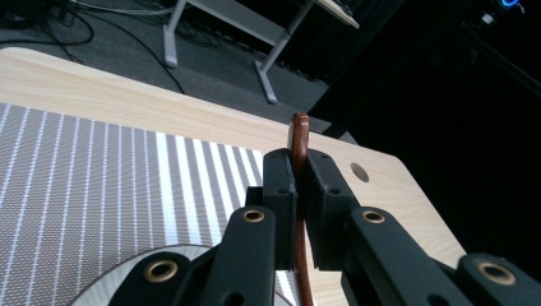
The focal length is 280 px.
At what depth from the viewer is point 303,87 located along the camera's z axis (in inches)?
101.24

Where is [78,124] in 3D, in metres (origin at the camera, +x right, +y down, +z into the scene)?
(-0.191, -0.029, 0.273)

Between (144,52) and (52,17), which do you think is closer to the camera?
(52,17)

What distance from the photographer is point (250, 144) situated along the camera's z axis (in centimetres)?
41.3

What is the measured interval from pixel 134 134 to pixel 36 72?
11.4cm

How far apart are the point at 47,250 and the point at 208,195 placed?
146 millimetres

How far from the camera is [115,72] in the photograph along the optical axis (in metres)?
1.33

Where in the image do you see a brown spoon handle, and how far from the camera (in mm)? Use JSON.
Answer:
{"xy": [297, 137], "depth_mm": 105}

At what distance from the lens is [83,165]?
0.25 metres

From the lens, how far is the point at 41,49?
1156mm

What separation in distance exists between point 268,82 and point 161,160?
6.309ft

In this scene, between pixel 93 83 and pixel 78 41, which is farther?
pixel 78 41

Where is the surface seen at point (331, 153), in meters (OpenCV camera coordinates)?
(0.118, 0.001, 0.543)

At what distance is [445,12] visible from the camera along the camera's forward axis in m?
1.40

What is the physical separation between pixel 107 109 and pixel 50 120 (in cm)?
5.7

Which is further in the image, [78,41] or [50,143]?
[78,41]

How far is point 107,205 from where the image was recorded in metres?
0.24

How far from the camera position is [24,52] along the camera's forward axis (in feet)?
0.96
